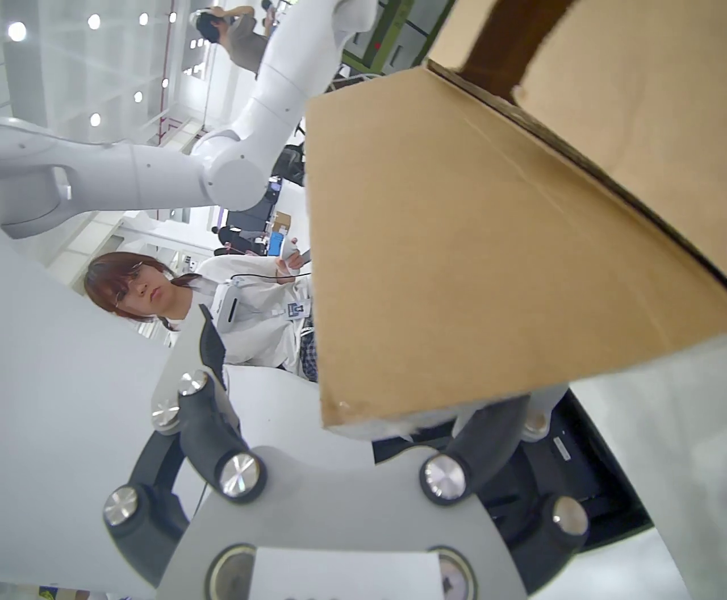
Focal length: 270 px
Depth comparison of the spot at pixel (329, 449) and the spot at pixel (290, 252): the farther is the spot at pixel (290, 252).
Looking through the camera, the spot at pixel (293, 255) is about 986 mm away.
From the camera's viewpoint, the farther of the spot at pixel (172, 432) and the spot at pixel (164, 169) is the spot at pixel (164, 169).
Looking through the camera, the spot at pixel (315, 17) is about 339 mm away.
